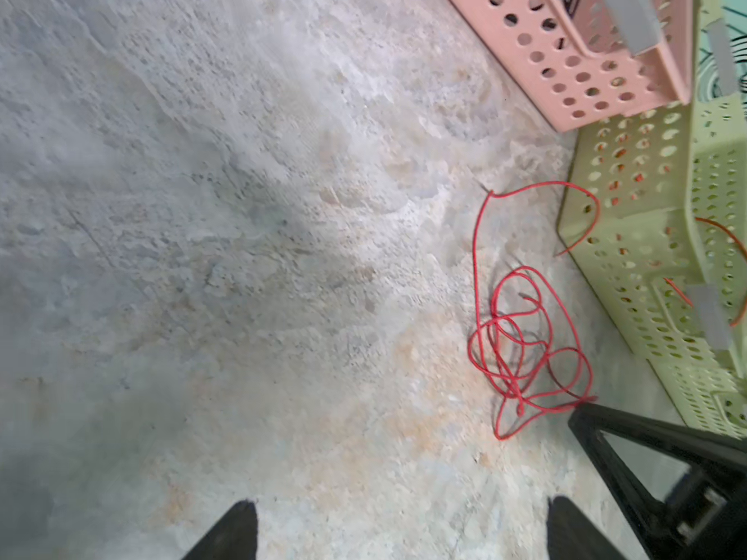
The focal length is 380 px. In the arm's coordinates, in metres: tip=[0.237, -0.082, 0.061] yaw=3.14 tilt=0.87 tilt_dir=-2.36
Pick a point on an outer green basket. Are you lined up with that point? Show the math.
Outer green basket: at (665, 167)
Spot straight below the gripper: (291, 462)
Offset right in the picture ≈ 0.215 m
Offset up in the picture ≈ 0.143 m
Picture right, in the arm's axes = (cos(yaw), sin(yaw)) = (cos(3.14), sin(3.14)) = (-1.000, 0.002)
Picture up, in the arm's axes = (-sin(yaw), cos(yaw)) = (-0.002, -1.000)
Move = offset right × picture right + offset up × picture up = 0.215 × (-1.000, 0.002) + 0.143 × (-0.002, -1.000) = (-0.215, -0.143) m
Target = tip + move = (0.237, -0.082) + (-0.215, -0.143) = (0.022, -0.225) m
Distance to move = √((-0.215)² + (-0.143)²) = 0.258 m
Lined up (within 0.02 m)? 0.258 ≥ 0.02, so no
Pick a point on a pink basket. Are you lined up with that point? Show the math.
Pink basket: at (564, 54)
Spot straight below the gripper: (291, 462)
Offset right in the picture ≈ 0.149 m
Offset up in the picture ≈ 0.200 m
Picture right, in the arm's axes = (cos(yaw), sin(yaw)) = (cos(3.14), sin(3.14)) = (-1.000, 0.002)
Picture up, in the arm's axes = (-sin(yaw), cos(yaw)) = (-0.002, -1.000)
Move = offset right × picture right + offset up × picture up = 0.149 × (-1.000, 0.002) + 0.200 × (-0.002, -1.000) = (-0.149, -0.200) m
Target = tip + move = (0.237, -0.082) + (-0.149, -0.200) = (0.088, -0.282) m
Distance to move = √((-0.149)² + (-0.200)²) = 0.249 m
Lined up (within 0.02 m)? 0.249 ≥ 0.02, so no
